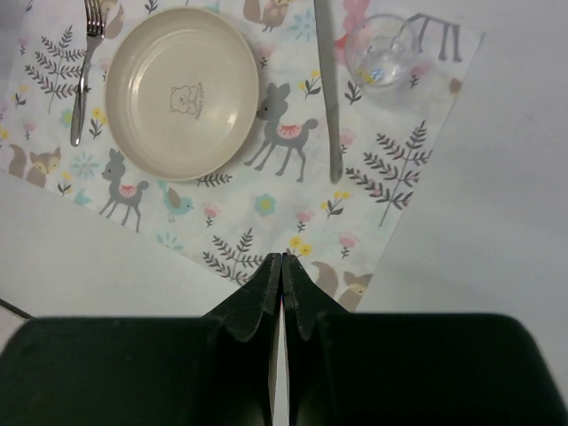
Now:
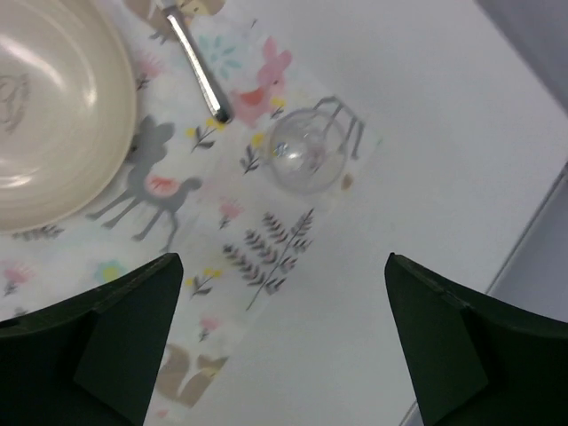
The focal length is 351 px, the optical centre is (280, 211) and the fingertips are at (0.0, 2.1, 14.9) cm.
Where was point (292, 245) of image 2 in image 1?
[411, 159]
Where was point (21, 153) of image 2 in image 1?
[203, 130]
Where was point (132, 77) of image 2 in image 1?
[256, 61]
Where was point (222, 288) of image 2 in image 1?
[352, 208]
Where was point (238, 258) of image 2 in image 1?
[361, 178]
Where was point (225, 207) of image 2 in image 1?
[340, 137]
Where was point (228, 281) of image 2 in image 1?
[357, 201]
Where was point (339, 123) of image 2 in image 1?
[431, 34]
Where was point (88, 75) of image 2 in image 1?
[233, 72]
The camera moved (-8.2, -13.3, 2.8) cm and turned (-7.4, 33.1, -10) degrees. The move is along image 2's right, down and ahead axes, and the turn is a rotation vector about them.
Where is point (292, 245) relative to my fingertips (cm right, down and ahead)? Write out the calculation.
In image 1: (411, 159)
Lens distortion: small
Without the rotation = (411, 159) rotated by (7.4, -33.1, 10) degrees = (214, 120)
Parallax in y = 120 - 245 = -125 px
Pixels from centre = 120 - 211 = -91 px
Depth = (focal length * move down - pixels from centre * move ahead) / parallax = (351 * (-13.3) - (-91) * 2.8) / (-125) = (-4668.3 - (-254.8)) / (-125) = -4413.5 / (-125) = 35.3 cm
Right of the camera = (x - centre x) * depth / focal length = (292 - 280) * 35.3 / 351 = 1.2 cm
Down from the camera = (y - centre y) * depth / focal length = (245 - 211) * 35.3 / 351 = 3.4 cm
Offset = (right, down, depth) - fingertips = (1.2, 3.4, 35.3) - (0.0, 2.1, 14.9) = (1.2, 1.3, 20.4) cm
Would closing now pinch that exact spot? no
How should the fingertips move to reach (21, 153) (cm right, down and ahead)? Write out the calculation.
In image 1: (203, 130)
Lens distortion: small
Without the rotation = (203, 130) rotated by (7.4, -33.1, 10) degrees = (-57, -4)
Parallax in y = -4 - 153 = -157 px
Pixels from centre = -4 - 211 = -215 px
Depth = (focal length * move down - pixels from centre * move ahead) / parallax = (351 * (-13.3) - (-215) * 2.8) / (-157) = (-4668.3 - (-602)) / (-157) = -4066.3 / (-157) = 25.9 cm
Right of the camera ≈ -19.4 cm
Down from the camera ≈ -4.3 cm
Offset = (right, down, depth) - fingertips = (-19.4, -4.3, 25.9) - (0.0, 2.1, 14.9) = (-19.4, -6.4, 11.0) cm
Would closing now pinch that exact spot? no
